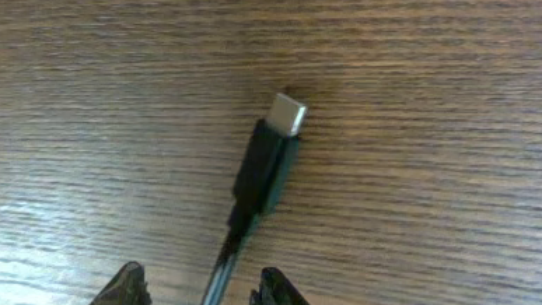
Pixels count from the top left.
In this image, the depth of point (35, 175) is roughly 125 millimetres.
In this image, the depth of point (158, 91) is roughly 108 millimetres.
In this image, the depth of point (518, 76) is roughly 91 millimetres.
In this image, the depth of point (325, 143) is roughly 103 millimetres.
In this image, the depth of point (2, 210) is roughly 132 millimetres.
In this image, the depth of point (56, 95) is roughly 115 millimetres.
